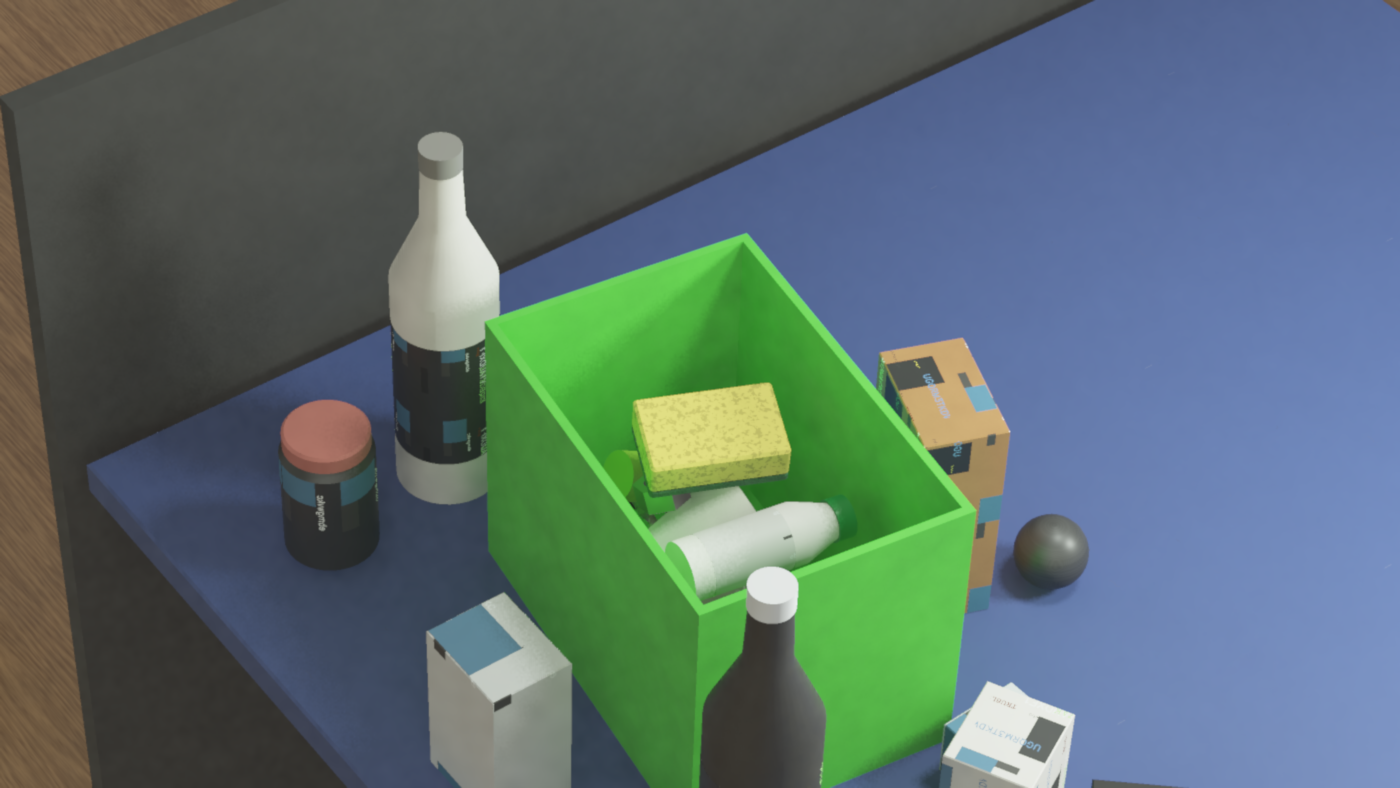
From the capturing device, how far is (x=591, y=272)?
2756 millimetres

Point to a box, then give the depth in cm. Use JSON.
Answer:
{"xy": [498, 701], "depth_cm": 226.3}

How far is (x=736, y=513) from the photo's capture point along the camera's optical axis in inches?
93.87

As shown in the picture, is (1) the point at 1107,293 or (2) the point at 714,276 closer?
(2) the point at 714,276

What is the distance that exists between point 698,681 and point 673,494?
0.179m

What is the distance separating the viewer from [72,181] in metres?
2.451

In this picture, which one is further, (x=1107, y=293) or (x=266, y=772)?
(x=266, y=772)

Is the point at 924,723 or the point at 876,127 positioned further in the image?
the point at 876,127

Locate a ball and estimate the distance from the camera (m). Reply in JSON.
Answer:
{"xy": [1051, 551], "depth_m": 2.489}

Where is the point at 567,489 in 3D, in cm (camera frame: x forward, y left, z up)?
(234.3, 8.7, -6.3)

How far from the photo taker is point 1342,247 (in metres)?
2.803

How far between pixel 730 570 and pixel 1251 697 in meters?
0.391

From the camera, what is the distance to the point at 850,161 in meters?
2.862

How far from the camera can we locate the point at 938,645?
234.4 cm

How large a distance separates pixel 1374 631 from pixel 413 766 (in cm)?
67.8

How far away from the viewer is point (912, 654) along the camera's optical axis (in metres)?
2.336

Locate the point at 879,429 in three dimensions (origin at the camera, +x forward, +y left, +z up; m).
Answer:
(2.348, -0.118, -0.023)

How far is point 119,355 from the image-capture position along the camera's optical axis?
257.9cm

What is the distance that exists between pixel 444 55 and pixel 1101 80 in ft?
2.029
